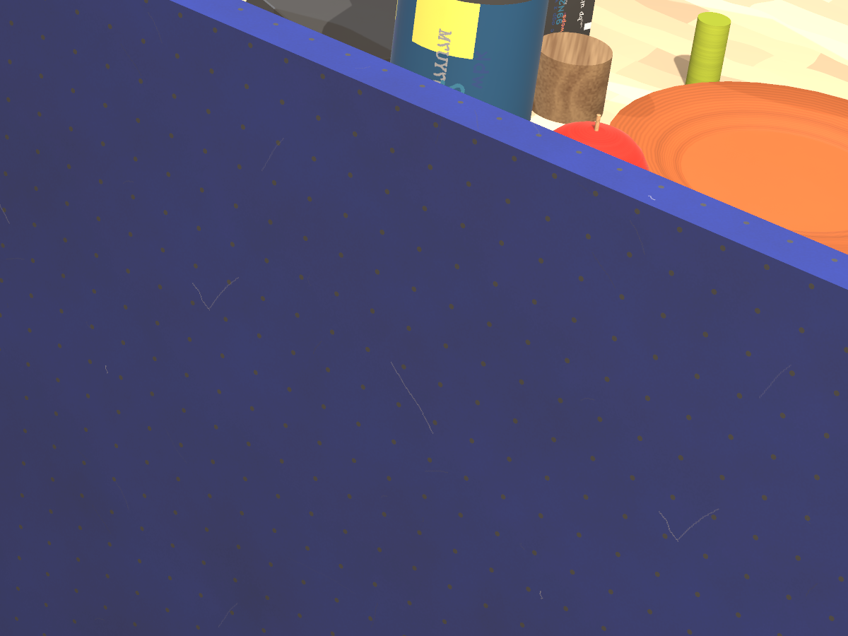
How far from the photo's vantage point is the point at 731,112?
174.1 cm

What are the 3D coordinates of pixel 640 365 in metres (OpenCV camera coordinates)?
(0.071, 0.016, 0.853)

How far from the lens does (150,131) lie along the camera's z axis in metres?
0.95

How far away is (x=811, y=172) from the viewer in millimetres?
1691

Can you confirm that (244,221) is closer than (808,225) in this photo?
Yes

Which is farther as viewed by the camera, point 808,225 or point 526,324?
point 808,225

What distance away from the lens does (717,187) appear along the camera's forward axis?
1657 mm

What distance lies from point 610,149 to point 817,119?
25.3 cm

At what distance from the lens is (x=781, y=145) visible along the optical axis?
1719 millimetres

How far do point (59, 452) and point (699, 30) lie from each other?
830 millimetres

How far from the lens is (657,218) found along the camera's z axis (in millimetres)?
827

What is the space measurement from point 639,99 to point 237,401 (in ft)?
2.64

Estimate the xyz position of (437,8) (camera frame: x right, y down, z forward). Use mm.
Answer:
(8, -177, 1493)

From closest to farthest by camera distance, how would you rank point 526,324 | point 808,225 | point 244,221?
point 526,324 < point 244,221 < point 808,225

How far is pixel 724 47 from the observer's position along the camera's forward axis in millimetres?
1769

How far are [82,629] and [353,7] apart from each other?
0.75m

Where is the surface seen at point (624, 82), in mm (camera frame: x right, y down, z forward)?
(137, -161, 1785)

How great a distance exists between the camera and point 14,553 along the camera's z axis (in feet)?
3.56

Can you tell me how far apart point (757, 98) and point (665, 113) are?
0.248 feet

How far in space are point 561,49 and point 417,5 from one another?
23.3 cm

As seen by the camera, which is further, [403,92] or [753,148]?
[753,148]

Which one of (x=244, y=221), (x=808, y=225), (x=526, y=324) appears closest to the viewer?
(x=526, y=324)

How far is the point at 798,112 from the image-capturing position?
1750mm
